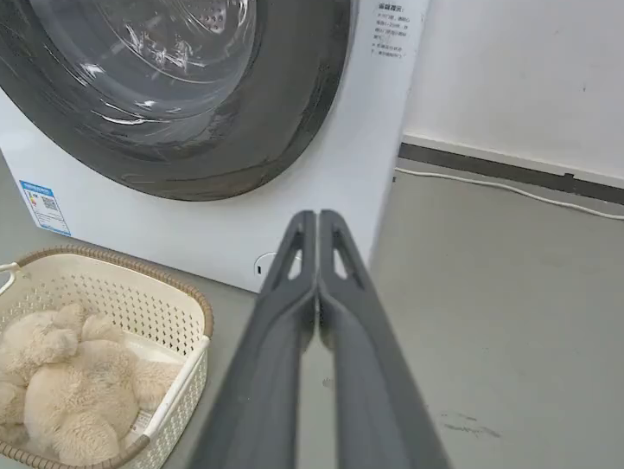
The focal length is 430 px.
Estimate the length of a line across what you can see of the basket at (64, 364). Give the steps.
True size ≈ 25.4 cm
Edges: (16, 461), (119, 255)
Size in the image = √((119 - 16)² + (461 - 255)²) = 230 px
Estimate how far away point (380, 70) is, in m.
0.408
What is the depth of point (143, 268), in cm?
56.5
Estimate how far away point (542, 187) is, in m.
0.995
